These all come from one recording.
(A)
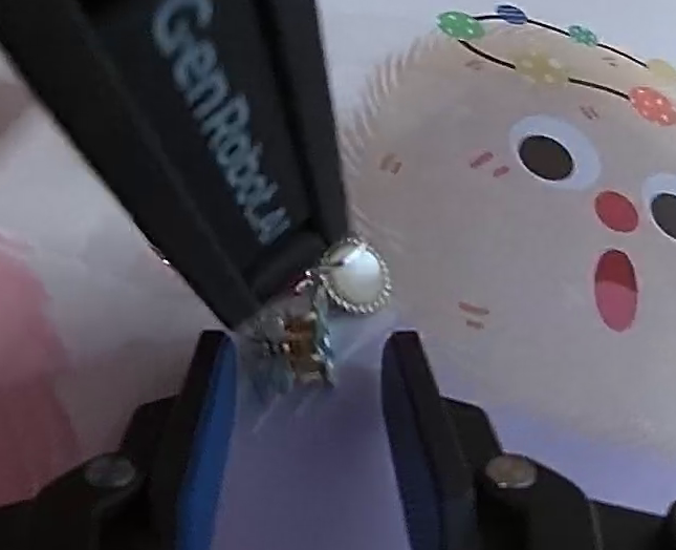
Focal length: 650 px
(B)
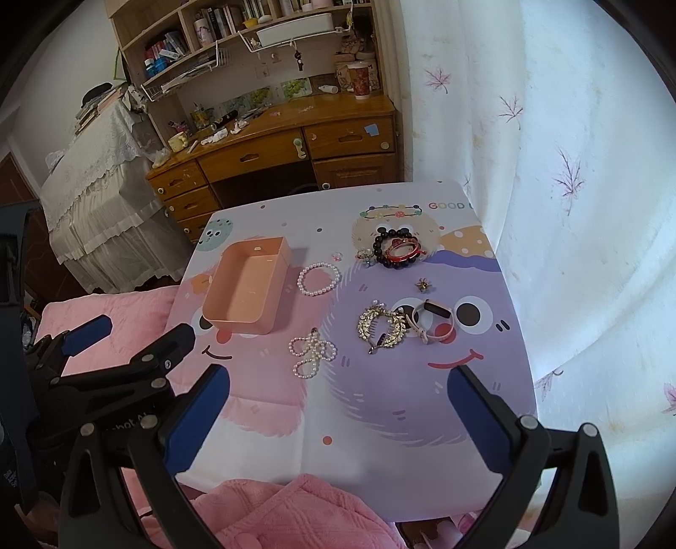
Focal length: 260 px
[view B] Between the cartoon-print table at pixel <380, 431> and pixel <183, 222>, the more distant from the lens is pixel <183, 222>.
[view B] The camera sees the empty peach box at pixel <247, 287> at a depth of 468 mm.
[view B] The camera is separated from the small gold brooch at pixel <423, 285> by 394 mm.
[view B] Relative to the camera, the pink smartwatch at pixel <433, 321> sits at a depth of 369 mm.
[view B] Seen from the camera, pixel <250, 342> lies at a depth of 406 mm.
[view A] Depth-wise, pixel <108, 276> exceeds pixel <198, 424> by 49 mm.
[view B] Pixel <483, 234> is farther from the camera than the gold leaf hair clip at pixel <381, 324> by 60 mm.
